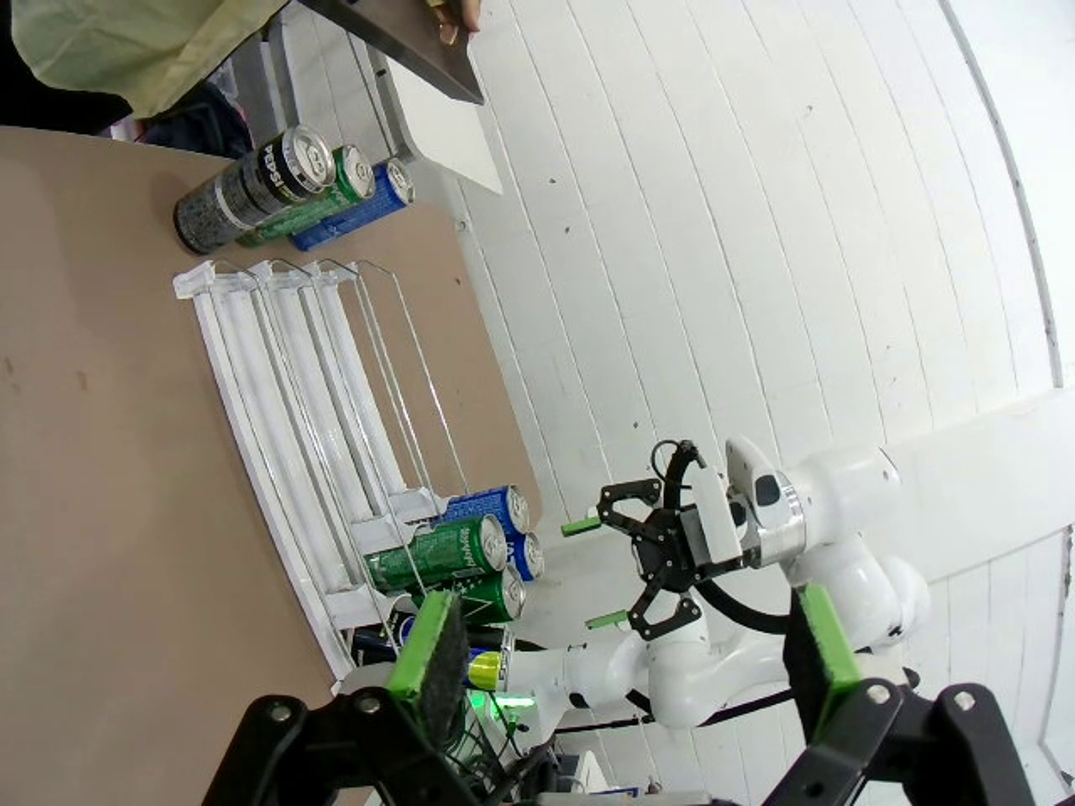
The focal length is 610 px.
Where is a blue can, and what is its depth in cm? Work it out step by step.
Position in the image: (501, 502)
Edges: (448, 499), (527, 515)
Span in pixels = √((527 − 448)² + (515 − 499)²) = 81 px
True span ≈ 8.5 cm
Distance = focal length × true span / span in pixels = 610 × 8.5 / 81 = 64.0 cm
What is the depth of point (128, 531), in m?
0.330
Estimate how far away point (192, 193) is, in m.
0.404
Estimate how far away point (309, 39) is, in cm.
186.1
